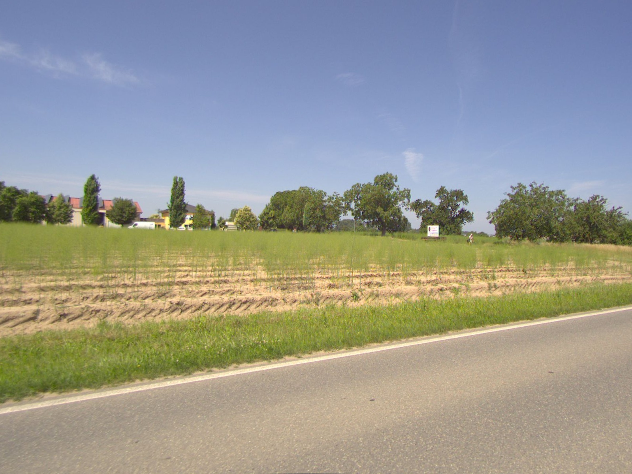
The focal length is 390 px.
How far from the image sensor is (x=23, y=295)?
862 centimetres

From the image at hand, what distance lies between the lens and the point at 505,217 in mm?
52333

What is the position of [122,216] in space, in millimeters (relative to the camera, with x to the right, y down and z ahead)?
(-39844, -4073, 79345)

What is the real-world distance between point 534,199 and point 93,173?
79.3 m

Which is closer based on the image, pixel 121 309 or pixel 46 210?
pixel 121 309

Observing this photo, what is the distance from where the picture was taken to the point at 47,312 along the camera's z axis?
714cm

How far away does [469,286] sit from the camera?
1317 centimetres

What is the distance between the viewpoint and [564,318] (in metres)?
7.75

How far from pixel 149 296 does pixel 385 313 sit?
6.11 metres

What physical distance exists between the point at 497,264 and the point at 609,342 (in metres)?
16.0

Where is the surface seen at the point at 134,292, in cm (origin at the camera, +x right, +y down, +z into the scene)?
(-458, 136, 972)

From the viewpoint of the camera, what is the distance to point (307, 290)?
10024 millimetres

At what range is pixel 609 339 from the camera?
20.3 ft

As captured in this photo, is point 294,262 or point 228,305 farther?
point 294,262

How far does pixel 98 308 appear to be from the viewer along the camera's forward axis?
7565 millimetres

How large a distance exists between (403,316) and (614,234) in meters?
63.0

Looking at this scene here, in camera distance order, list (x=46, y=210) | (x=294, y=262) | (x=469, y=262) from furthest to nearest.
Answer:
1. (x=46, y=210)
2. (x=469, y=262)
3. (x=294, y=262)

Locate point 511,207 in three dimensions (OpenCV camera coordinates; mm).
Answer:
(25203, -3574, 50554)

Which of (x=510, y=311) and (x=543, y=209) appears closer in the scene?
(x=510, y=311)

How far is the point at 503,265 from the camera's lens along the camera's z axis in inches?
817

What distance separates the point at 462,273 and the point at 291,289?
914 cm

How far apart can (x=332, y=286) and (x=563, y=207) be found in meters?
50.7

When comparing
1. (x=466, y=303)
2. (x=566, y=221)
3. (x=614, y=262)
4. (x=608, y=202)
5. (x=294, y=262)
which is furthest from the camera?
(x=608, y=202)
